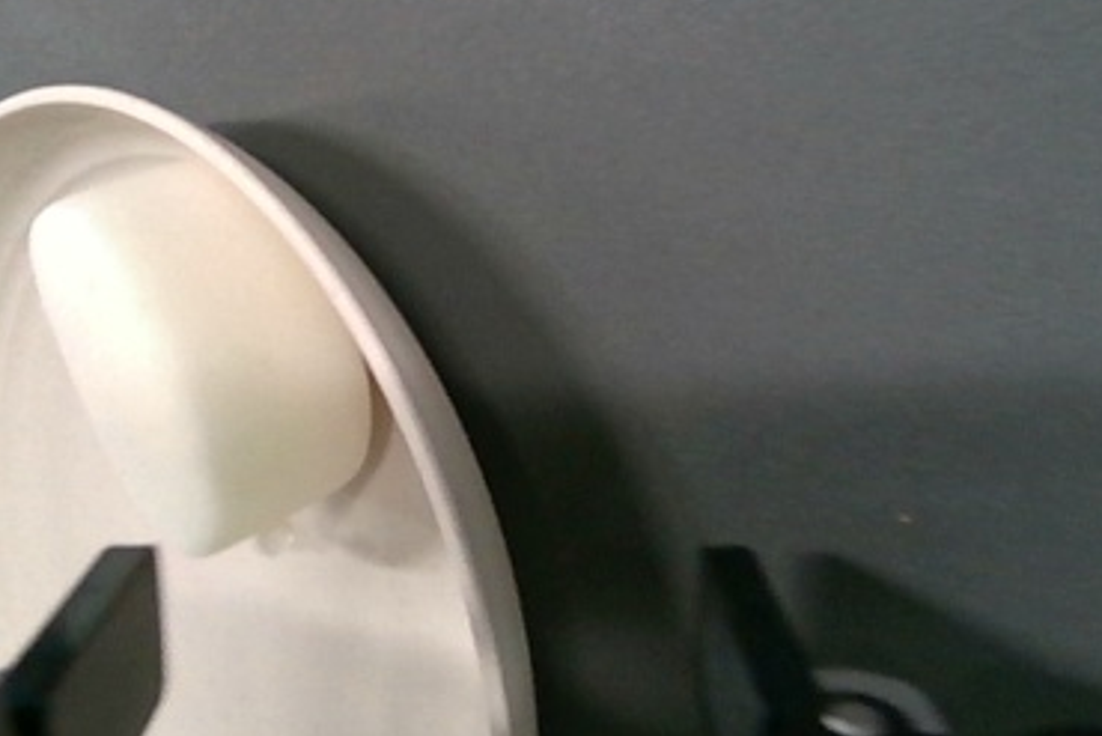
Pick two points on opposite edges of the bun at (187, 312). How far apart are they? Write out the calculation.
Actual span ≈ 6.4 cm
Endpoints: (116, 170), (289, 516)
Apparent span = sqrt((289 - 116)^2 + (516 - 170)^2) = 387 px
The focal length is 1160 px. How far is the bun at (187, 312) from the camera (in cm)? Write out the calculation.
Depth = focal length * actual span / apparent span = 1160 * 6.4 / 387 = 19.2 cm
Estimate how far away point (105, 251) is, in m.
0.180
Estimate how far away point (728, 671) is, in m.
0.129
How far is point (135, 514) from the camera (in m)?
0.249
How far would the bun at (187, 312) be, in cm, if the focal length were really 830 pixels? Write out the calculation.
Depth = focal length * actual span / apparent span = 830 * 6.4 / 387 = 13.7 cm
